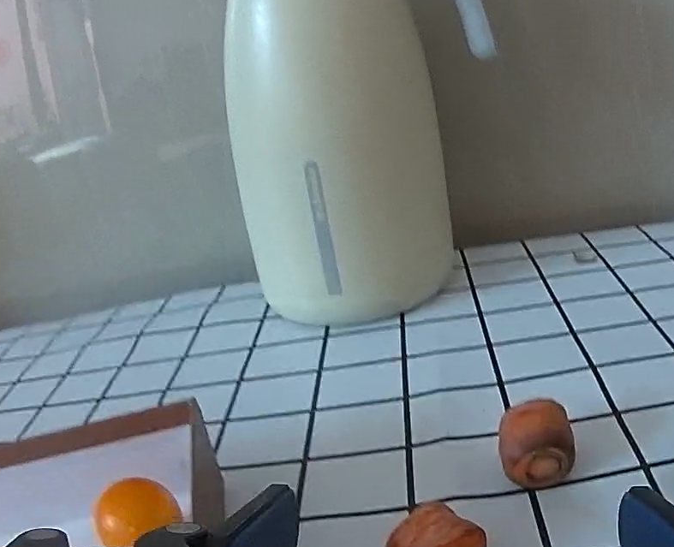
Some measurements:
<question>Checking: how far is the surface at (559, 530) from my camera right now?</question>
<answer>Its depth is about 20.5 centimetres.</answer>
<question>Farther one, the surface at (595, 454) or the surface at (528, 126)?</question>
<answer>The surface at (528, 126) is the farther one.</answer>
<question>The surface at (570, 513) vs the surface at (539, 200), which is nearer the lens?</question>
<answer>The nearer one is the surface at (570, 513).</answer>
